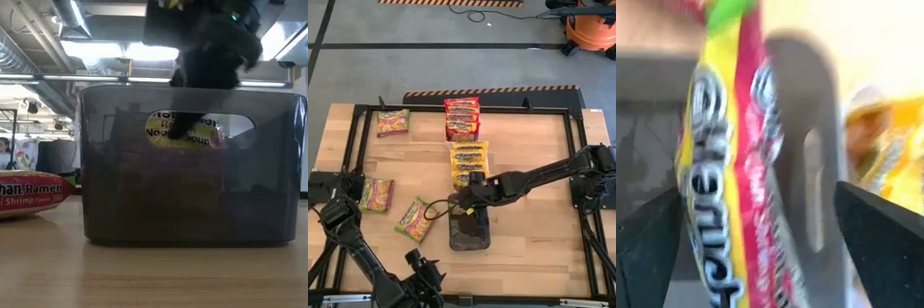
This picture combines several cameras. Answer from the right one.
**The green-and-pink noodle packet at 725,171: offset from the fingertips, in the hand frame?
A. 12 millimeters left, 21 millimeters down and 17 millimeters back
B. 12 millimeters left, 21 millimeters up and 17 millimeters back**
B

